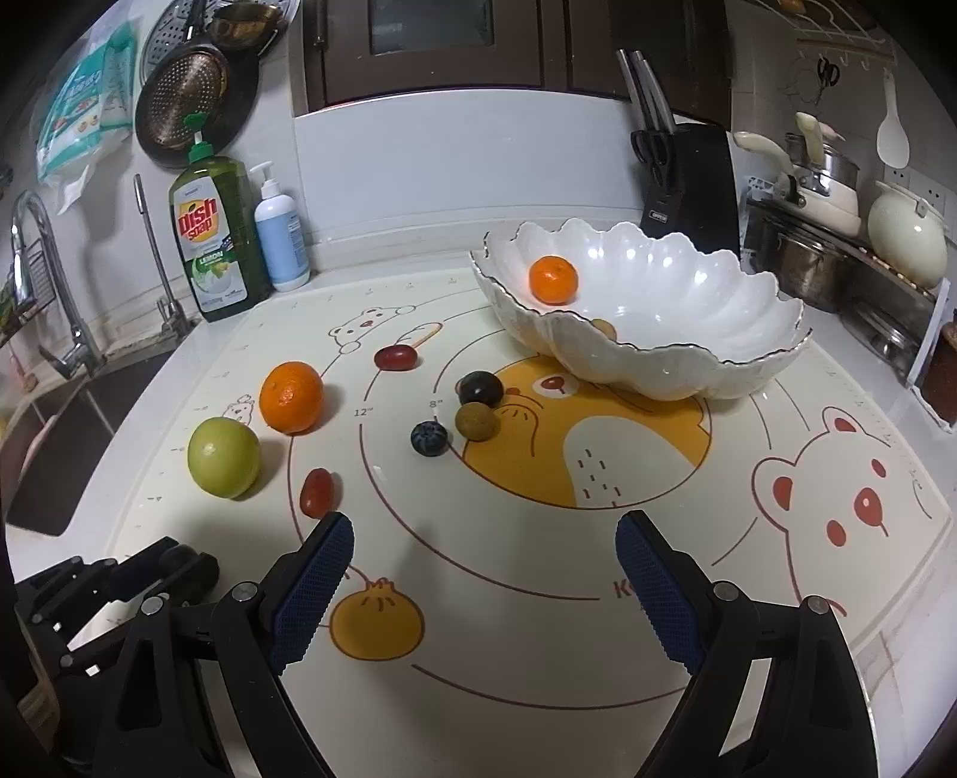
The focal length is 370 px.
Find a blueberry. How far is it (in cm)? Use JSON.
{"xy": [430, 438], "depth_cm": 20.4}
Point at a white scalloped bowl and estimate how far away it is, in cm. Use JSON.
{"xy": [699, 325], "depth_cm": 31.1}
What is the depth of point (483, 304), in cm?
36.3
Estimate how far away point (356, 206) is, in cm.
45.5
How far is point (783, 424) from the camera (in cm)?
21.4
